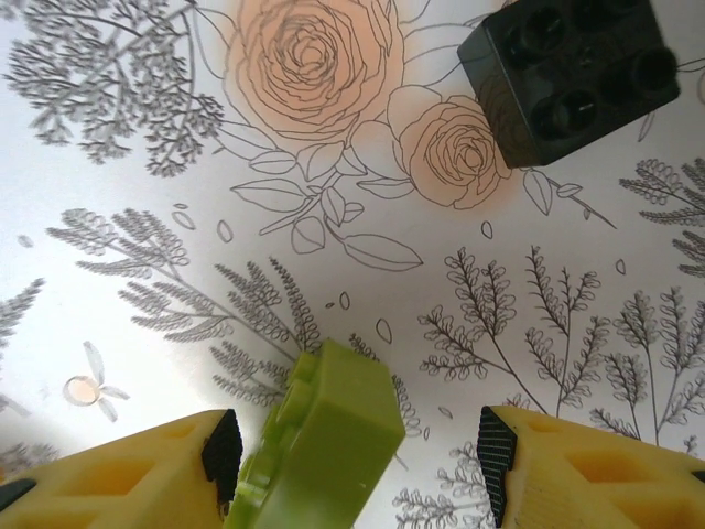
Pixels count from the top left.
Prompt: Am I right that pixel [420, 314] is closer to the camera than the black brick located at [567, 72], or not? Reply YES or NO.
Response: NO.

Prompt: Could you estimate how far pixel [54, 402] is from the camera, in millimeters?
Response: 113 millimeters.

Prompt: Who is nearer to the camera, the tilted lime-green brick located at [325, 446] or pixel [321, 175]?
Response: The tilted lime-green brick located at [325, 446].

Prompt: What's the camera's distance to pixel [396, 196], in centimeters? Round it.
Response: 11 centimeters.

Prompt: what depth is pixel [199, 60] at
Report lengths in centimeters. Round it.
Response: 10 centimeters.

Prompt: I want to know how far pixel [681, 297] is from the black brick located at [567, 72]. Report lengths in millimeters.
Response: 72 millimeters.

